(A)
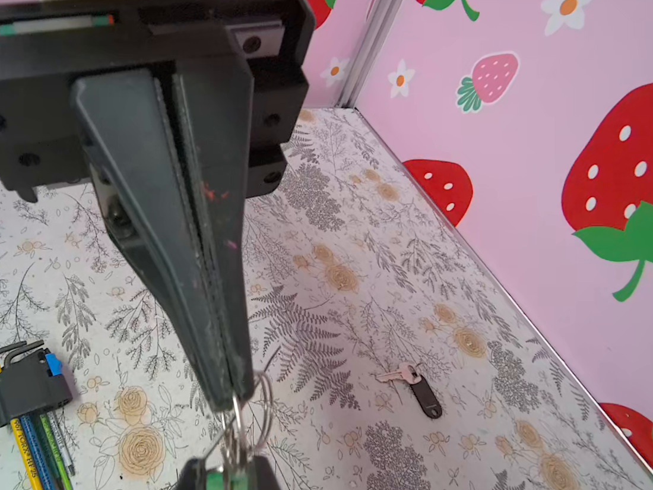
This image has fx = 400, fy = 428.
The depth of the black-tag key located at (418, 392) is 48 centimetres.
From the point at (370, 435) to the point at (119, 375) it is 26 centimetres.
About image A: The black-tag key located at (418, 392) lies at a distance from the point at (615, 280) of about 28 centimetres.
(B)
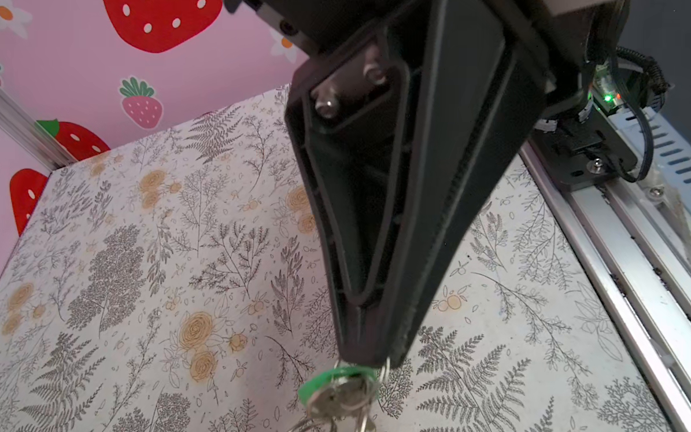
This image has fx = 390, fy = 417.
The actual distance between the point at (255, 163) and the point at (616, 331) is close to 44 centimetres.
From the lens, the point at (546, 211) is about 36 centimetres away.
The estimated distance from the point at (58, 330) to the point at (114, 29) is 42 centimetres.
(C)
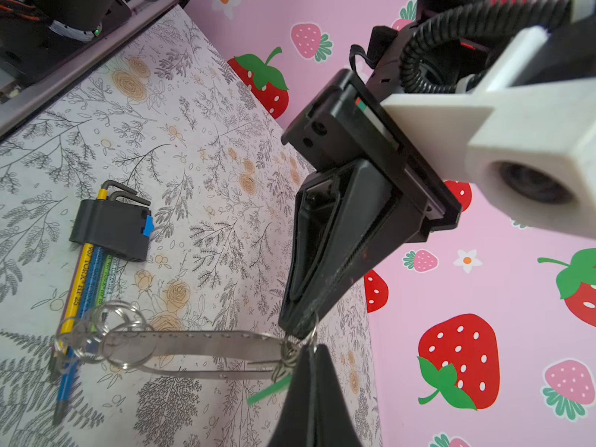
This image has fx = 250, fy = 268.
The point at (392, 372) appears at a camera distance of 62 centimetres.
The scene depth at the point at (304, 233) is 15 centimetres.
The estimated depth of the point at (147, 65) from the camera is 37 centimetres.
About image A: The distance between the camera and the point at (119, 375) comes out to 35 centimetres.
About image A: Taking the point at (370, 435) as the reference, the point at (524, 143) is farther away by 23 centimetres.
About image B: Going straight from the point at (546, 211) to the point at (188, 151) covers 50 centimetres.
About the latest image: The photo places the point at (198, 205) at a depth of 36 centimetres.
